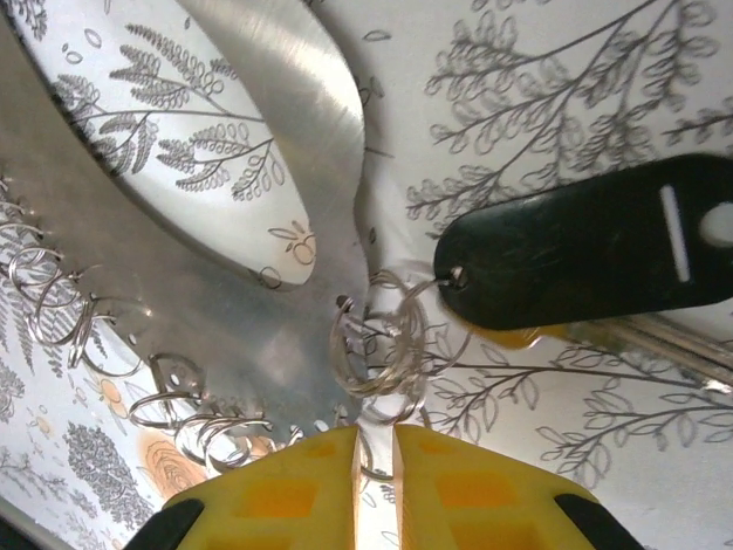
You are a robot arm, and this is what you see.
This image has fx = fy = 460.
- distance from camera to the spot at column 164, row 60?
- 3.9in.
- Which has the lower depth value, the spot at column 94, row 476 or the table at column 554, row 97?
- The table at column 554, row 97.
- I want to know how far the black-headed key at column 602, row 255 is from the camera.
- 2.8in.
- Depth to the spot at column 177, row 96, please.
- 4.0in.
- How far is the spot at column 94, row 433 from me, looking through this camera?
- 7.6in.
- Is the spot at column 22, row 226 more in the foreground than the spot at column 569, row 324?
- No.
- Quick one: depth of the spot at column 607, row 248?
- 2.7in.
